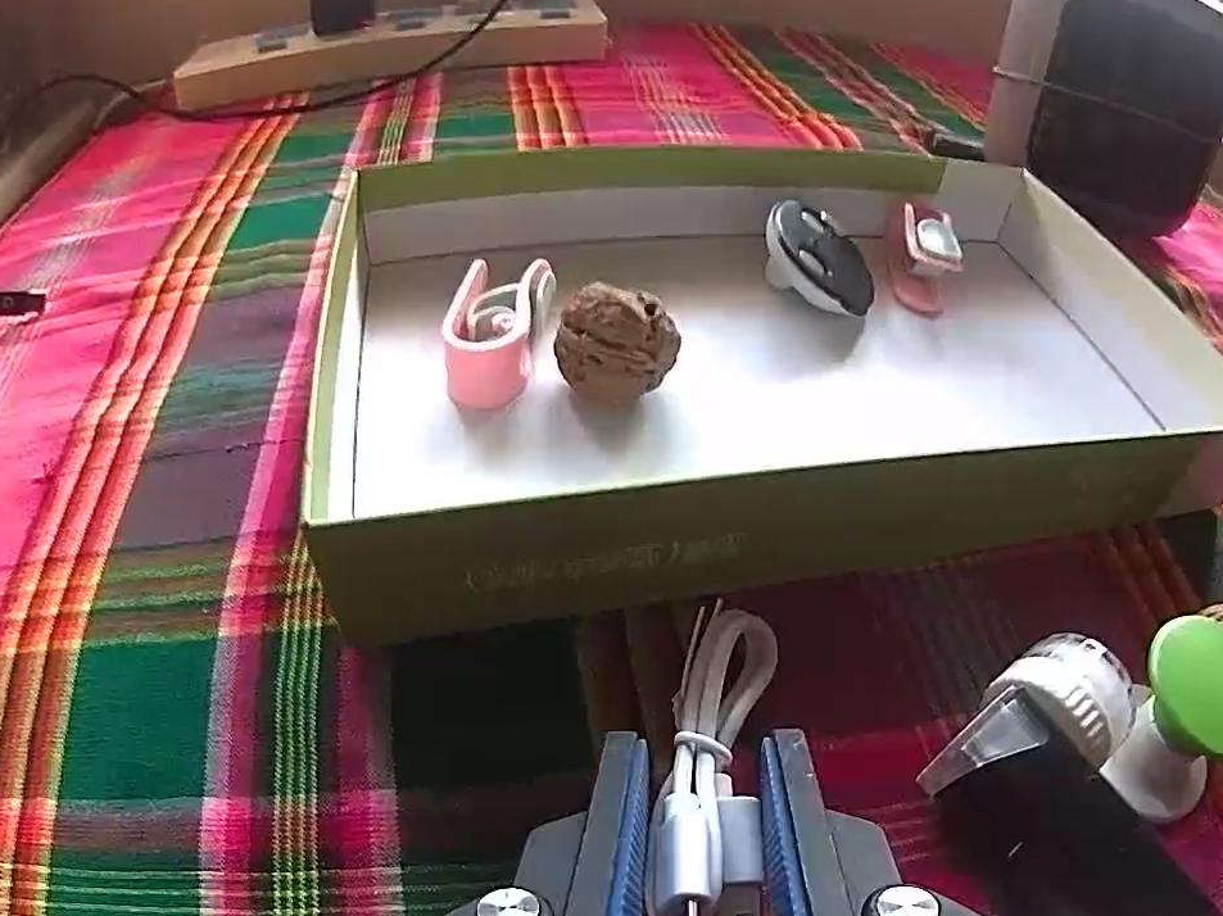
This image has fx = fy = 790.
Query: If a hand at the photo's centre retreats from the black disc, does it go left or right?
Result: left
Query: If the picture were rotated 90 degrees to the right, would the black disc sit above or below the pink clip?
Result: below
